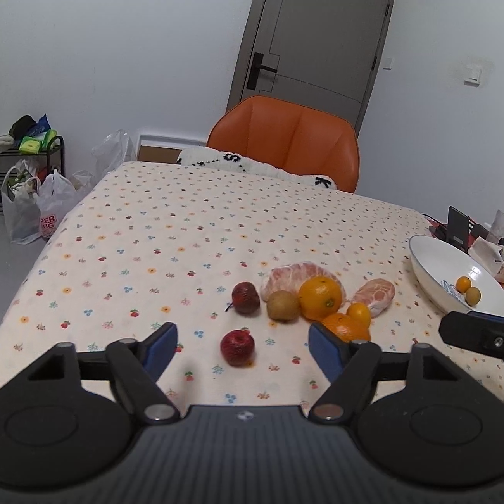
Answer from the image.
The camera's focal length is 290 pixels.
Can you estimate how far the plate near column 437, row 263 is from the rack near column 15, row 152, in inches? 77.3 inches
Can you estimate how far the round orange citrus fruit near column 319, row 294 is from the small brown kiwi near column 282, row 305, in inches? 1.3 inches
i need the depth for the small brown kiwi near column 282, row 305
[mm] 233 millimeters
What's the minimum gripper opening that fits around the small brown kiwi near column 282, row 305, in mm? 28 millimeters
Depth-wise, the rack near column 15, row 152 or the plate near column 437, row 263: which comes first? the plate
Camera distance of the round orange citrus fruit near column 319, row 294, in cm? 23.4 centimeters
